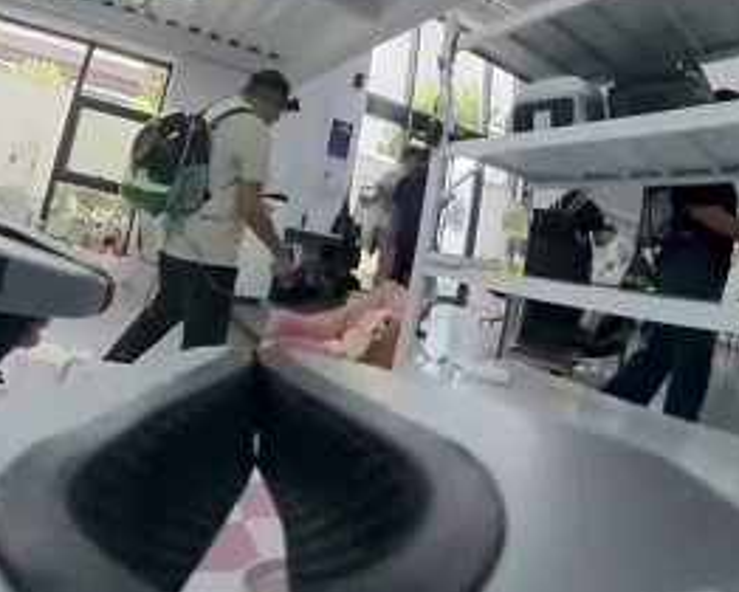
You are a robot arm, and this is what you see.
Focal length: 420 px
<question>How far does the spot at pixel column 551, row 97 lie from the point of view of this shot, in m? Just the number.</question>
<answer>1.40</answer>
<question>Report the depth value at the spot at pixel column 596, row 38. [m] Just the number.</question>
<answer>1.36</answer>
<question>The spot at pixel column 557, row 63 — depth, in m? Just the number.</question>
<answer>1.61</answer>
